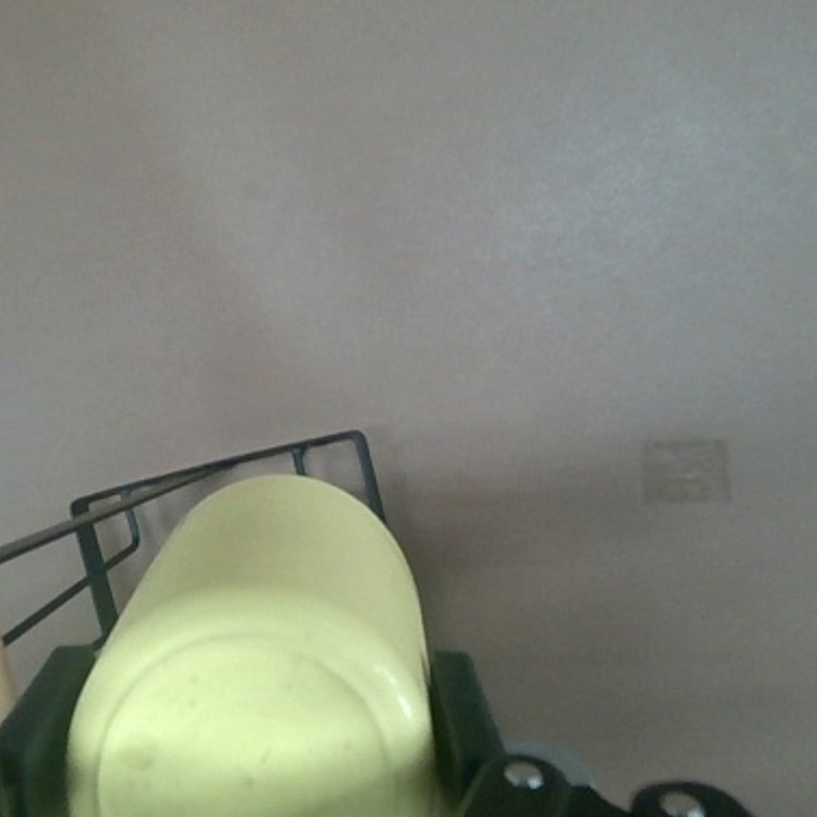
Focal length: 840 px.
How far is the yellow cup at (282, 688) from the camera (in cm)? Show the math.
True size ~ 5.3 cm
Endpoints: (85, 688), (424, 688)
Size in the image = 424 - 85 = 339 px
Distance = focal length * true size / size in the image = 840 * 5.3 / 339 = 13.1 cm
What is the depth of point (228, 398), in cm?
35.5
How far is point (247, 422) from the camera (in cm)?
35.4
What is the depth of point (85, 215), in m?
0.37
